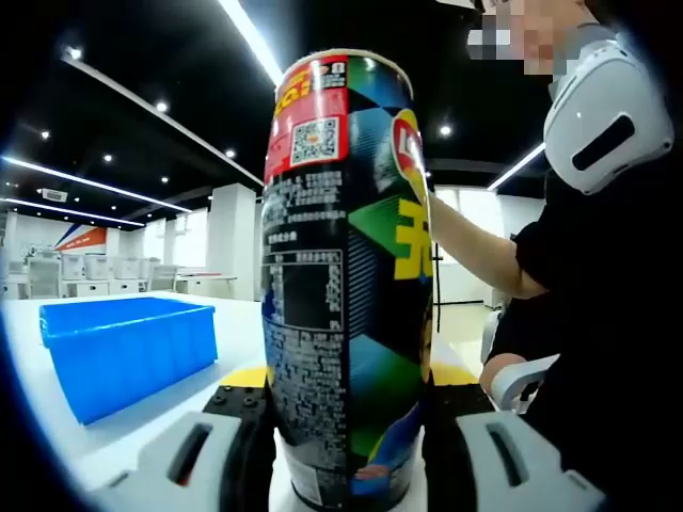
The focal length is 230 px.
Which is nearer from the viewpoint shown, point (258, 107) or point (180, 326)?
point (180, 326)

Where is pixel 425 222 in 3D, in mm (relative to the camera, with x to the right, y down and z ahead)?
(24, -12, 68)

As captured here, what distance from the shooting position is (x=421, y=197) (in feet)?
0.217

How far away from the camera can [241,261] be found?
12.770ft

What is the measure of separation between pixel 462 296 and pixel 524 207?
2.719m

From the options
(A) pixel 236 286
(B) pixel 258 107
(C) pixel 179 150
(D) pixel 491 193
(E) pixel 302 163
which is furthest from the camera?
(D) pixel 491 193

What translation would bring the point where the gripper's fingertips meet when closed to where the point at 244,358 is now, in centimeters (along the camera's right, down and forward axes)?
(-13.8, 8.3, 13.4)

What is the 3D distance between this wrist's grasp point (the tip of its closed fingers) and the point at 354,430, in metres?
0.068

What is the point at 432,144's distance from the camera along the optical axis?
314.4 centimetres

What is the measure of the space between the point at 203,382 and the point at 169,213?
23.194 feet

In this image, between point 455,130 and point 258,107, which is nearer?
point 258,107

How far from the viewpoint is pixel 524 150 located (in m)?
2.772

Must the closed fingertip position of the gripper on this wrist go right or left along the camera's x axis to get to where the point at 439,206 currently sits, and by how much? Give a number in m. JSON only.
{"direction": "right", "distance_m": 0.144}

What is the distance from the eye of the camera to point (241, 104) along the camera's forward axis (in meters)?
2.055

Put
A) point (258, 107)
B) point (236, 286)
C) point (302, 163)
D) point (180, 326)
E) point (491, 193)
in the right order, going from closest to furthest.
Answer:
1. point (302, 163)
2. point (180, 326)
3. point (258, 107)
4. point (236, 286)
5. point (491, 193)

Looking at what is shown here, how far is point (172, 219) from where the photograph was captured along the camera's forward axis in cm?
489.8

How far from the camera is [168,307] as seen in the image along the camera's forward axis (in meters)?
0.251

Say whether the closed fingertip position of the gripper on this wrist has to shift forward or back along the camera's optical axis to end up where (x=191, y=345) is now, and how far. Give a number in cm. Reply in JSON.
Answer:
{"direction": "forward", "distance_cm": 6.8}

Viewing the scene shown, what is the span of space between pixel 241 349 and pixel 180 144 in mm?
3833

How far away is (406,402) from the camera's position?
0.063m

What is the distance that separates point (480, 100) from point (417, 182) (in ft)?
10.572

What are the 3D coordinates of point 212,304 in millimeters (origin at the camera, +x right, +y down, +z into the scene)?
(-459, 151, 648)

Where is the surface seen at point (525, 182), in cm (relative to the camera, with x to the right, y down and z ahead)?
(408.4, -177.8, 379.7)

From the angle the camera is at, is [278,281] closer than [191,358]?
Yes

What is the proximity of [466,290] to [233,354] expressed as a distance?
4.537 meters

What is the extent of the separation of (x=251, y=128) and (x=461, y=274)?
4463mm

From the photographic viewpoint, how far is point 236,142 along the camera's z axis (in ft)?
9.305
